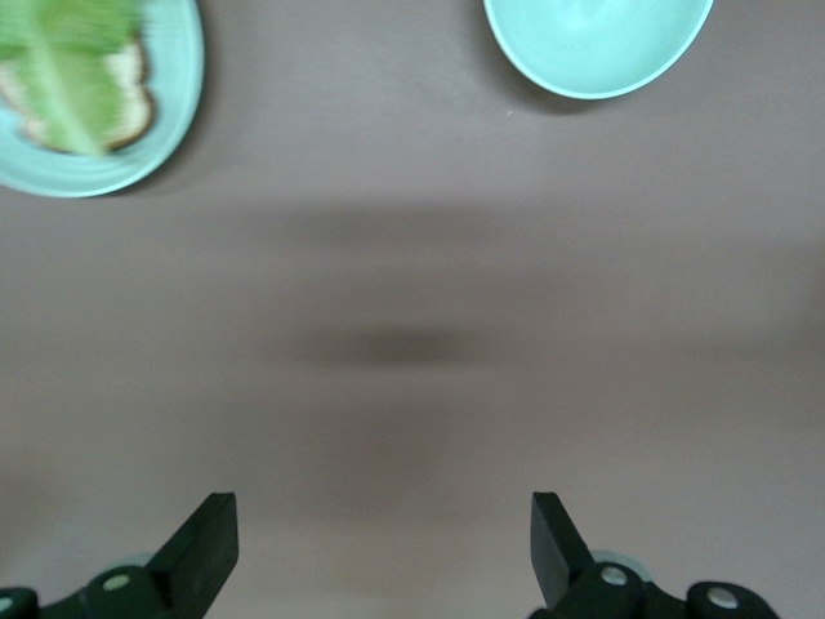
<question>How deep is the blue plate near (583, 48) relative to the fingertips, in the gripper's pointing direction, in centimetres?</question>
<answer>about 17.8 cm</answer>
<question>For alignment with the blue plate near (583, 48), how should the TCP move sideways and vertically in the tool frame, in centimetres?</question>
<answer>right 11.8 cm, then up 22.1 cm</answer>
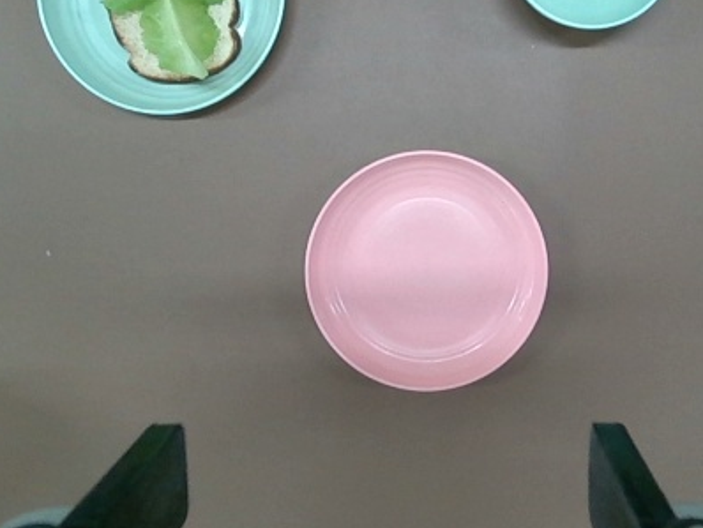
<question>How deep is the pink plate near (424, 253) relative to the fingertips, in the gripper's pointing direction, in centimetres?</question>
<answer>about 40.9 cm</answer>
